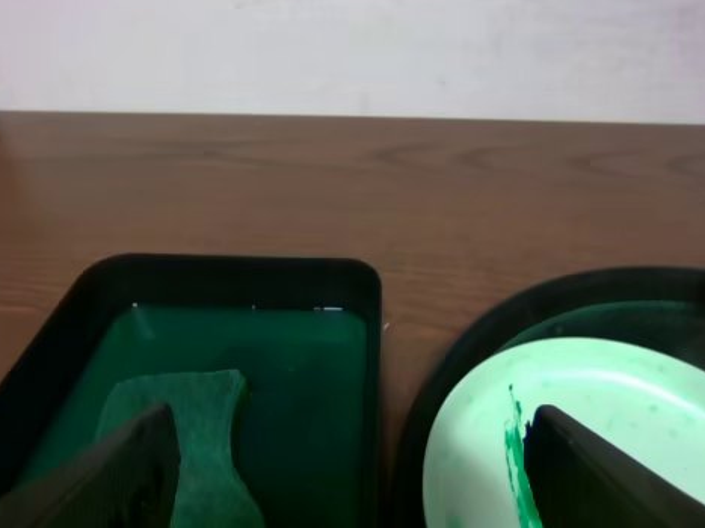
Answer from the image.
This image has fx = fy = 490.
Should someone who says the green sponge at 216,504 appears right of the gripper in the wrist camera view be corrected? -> Yes.
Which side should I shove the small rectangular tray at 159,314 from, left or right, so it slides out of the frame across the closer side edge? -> Right.
